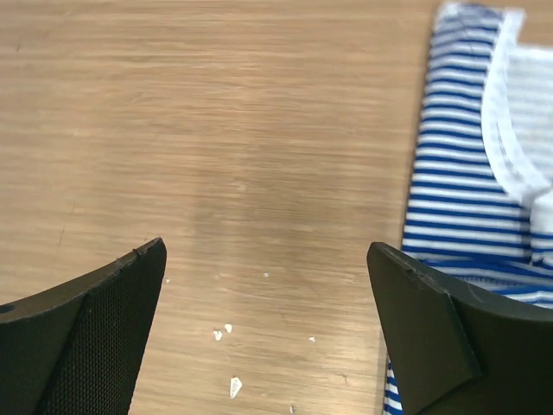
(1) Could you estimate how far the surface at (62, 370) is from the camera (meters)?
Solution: 0.076
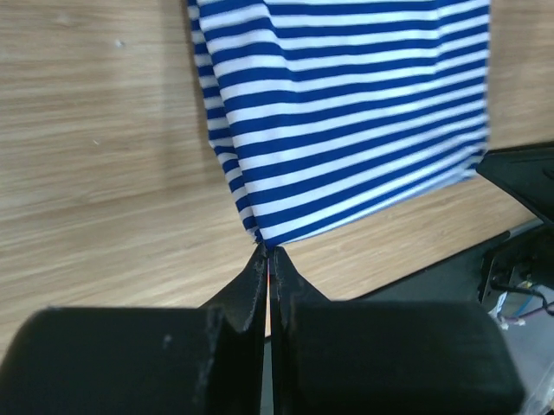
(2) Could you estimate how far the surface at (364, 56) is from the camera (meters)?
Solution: 0.193
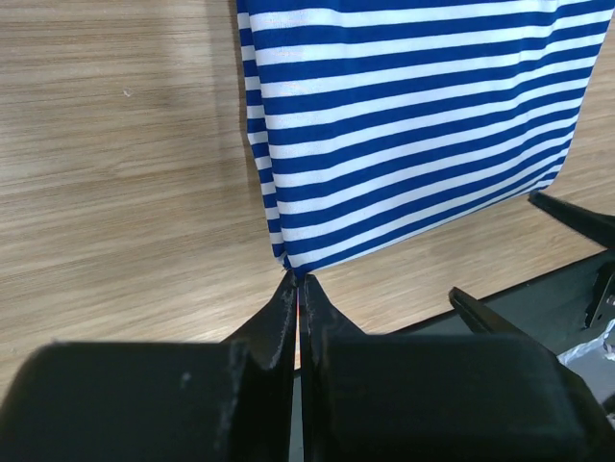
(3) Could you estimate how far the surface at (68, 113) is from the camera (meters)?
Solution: 0.119
